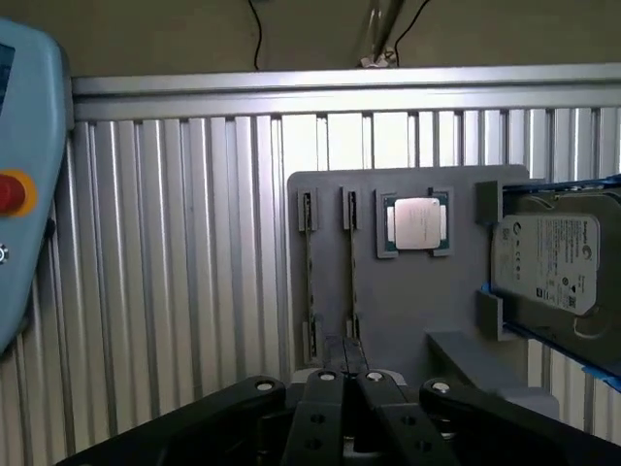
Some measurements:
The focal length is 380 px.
If this photo were flipped left to right, which half would the grey plastic holder block at column 410, row 295 appear in, right or left?
=> Left.
If your eyes travel up the frame, which of the square silver processor chip at column 417, row 214 or the grey plastic holder block at column 410, row 295 is the final one they meet?
=> The square silver processor chip.
